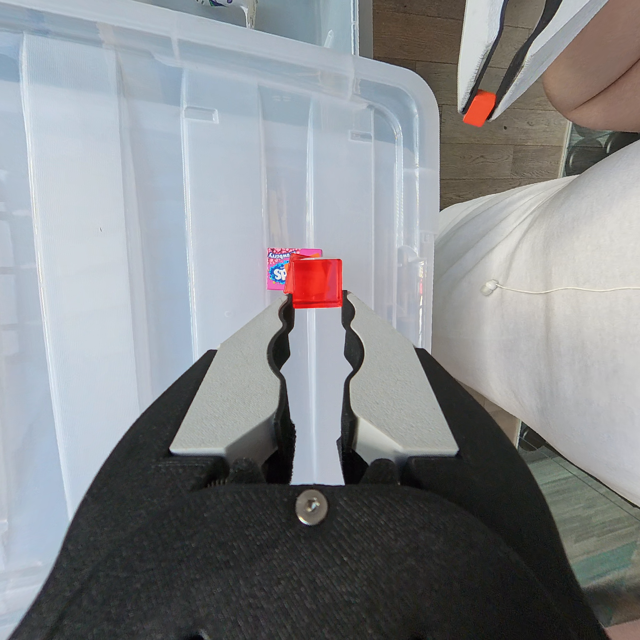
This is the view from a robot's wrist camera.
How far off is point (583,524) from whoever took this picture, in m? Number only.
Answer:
2.378
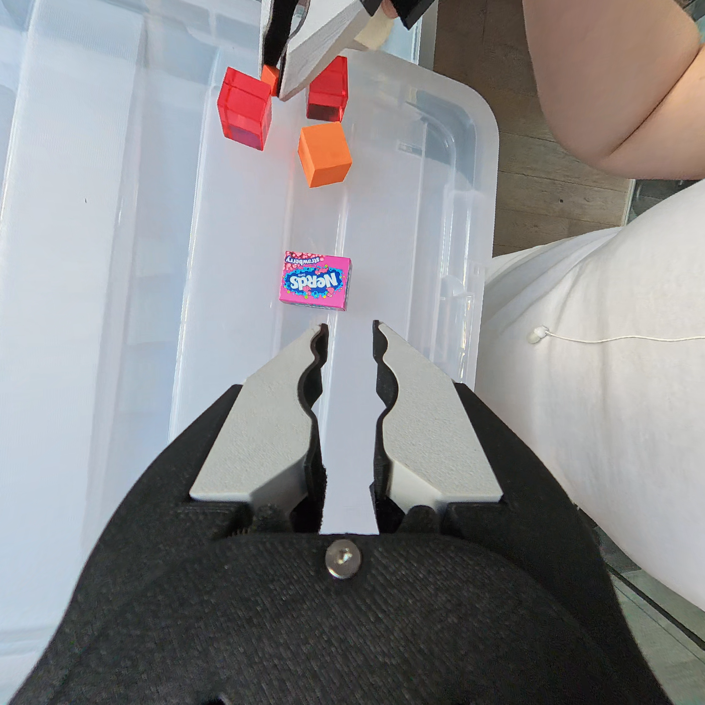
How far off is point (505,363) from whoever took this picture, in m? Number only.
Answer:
0.354
